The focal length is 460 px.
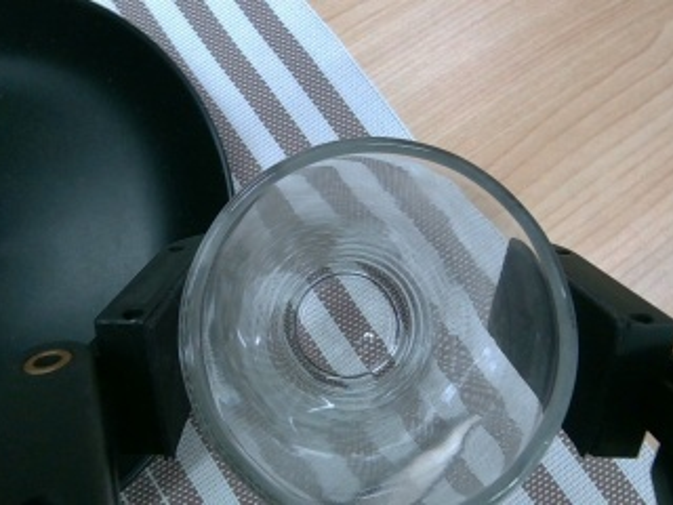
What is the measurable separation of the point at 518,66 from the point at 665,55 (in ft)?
0.208

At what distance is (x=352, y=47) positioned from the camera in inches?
7.86

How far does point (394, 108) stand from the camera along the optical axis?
195 mm

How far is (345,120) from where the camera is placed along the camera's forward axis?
19.4 cm

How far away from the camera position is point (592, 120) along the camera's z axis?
19.6 cm

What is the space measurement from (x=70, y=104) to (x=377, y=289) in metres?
0.147

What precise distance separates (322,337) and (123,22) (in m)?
0.143

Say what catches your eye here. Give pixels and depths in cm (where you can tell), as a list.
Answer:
- striped placemat [295,64]: 19.8 cm
- black plate [3,190]: 18.2 cm
- drinking glass [375,325]

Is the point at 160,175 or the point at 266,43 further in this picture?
the point at 266,43

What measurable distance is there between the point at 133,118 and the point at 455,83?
13.5 centimetres

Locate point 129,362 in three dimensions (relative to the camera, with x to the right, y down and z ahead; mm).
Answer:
(-33, 17, 71)

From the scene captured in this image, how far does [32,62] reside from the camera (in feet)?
0.607

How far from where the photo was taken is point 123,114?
182 mm

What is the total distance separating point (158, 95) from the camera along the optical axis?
17.5 centimetres

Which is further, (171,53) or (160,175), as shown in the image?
(171,53)

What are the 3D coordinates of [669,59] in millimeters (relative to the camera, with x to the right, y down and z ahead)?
(143, -83, 200)

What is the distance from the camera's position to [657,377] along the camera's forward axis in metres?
0.072
